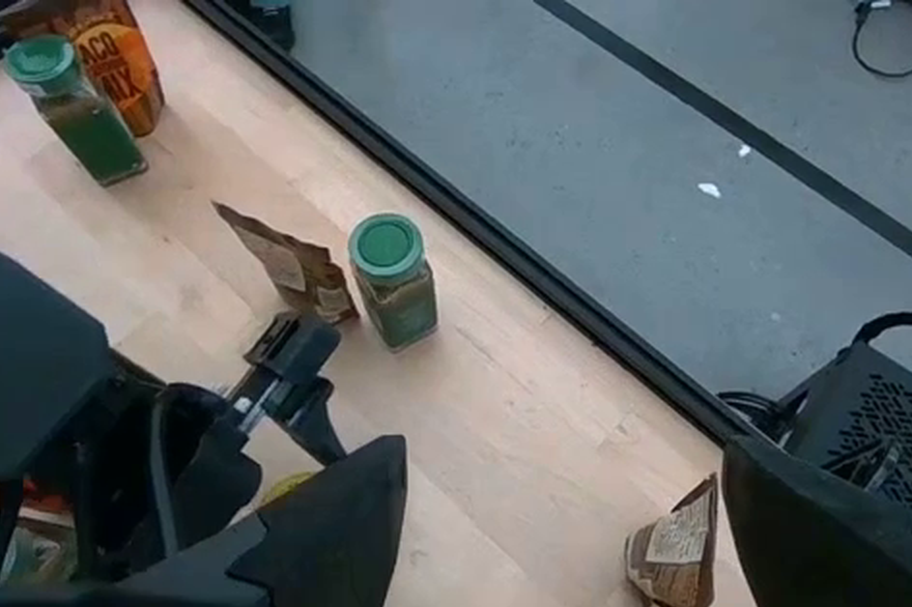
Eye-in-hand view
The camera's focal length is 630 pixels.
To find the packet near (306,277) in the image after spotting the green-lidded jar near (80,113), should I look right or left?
Right.
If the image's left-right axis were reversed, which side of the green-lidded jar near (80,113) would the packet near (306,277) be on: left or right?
Left.
